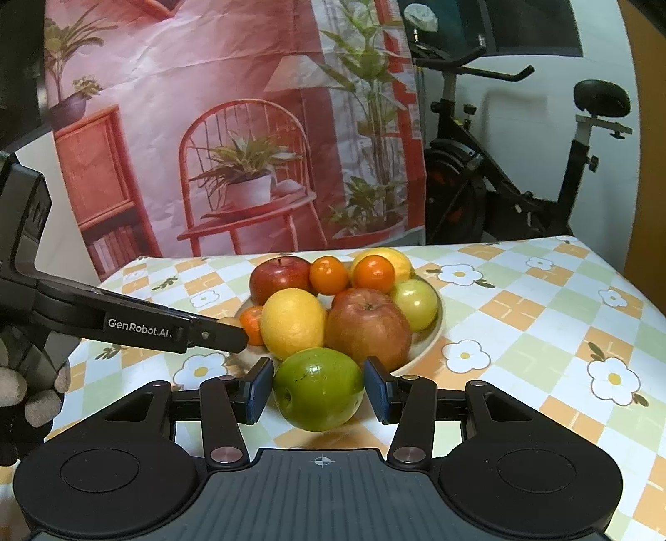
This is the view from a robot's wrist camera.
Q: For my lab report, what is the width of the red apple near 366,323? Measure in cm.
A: I'd estimate 6.2 cm.
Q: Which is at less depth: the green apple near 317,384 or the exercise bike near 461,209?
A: The green apple is the nearer one.
